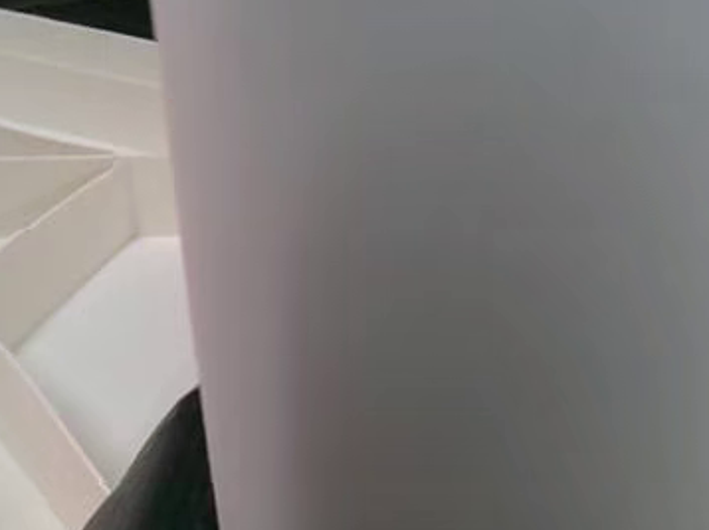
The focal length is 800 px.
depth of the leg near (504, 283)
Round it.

It's about 0.05 m away.

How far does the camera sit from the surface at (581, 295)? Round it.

The depth is 0.05 m.

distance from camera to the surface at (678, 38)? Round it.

About 0.05 m from the camera.

